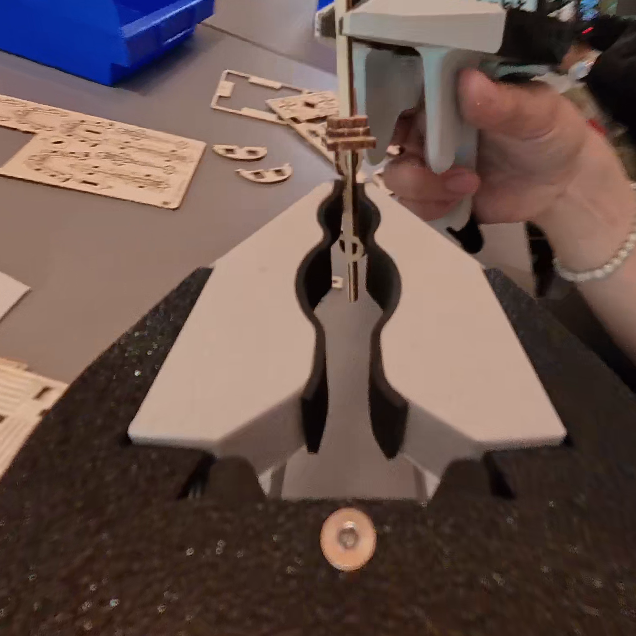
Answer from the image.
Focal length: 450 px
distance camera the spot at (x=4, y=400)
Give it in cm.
17.3 cm or so.
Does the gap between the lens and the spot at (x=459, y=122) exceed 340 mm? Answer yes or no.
no
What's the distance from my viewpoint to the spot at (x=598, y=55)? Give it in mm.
Looks like 1023 mm.
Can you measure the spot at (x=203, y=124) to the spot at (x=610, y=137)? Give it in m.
About 1.075 m.
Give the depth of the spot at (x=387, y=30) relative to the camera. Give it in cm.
About 11.2 cm.
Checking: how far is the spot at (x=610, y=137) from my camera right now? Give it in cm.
About 99.8 cm.
